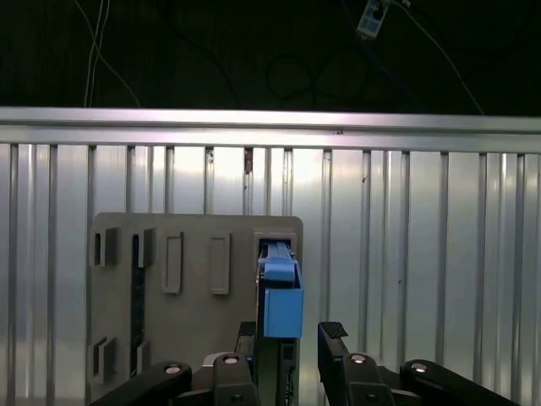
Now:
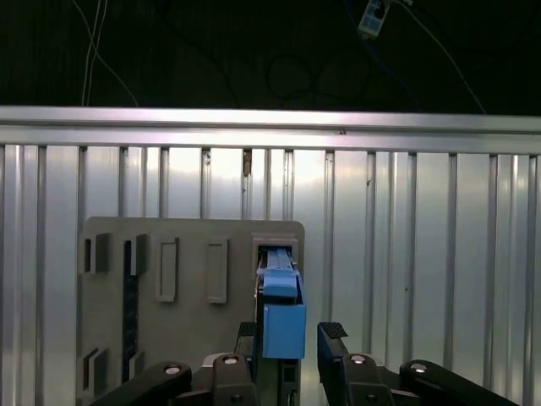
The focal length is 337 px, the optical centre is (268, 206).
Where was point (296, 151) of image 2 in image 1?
[295, 150]
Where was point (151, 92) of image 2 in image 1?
[153, 93]
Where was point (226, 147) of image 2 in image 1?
[228, 146]
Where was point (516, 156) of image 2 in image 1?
[504, 154]
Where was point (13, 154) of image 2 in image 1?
[26, 153]
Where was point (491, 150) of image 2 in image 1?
[481, 149]
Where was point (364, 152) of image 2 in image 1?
[360, 151]
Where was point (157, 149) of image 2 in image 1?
[163, 148]
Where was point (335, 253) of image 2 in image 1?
[332, 247]
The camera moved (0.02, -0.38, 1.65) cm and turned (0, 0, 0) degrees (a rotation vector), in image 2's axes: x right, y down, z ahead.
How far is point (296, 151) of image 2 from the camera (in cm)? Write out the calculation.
Match in image 1: (295, 150)
Lens distortion: small
Without the rotation = (295, 150) rotated by (0, 0, 0) degrees = (295, 150)
Parallax in x = 295 − 296 = -1 px, too small to triangulate
Estimated depth ≈ 32.4 cm
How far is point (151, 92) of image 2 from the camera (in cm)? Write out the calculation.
Match in image 1: (153, 93)
Lens distortion: small
Without the rotation = (153, 93) rotated by (0, 0, 0) degrees = (153, 93)
Parallax in x = 153 − 151 = 2 px, too small to triangulate
Estimated depth ≈ 114.5 cm
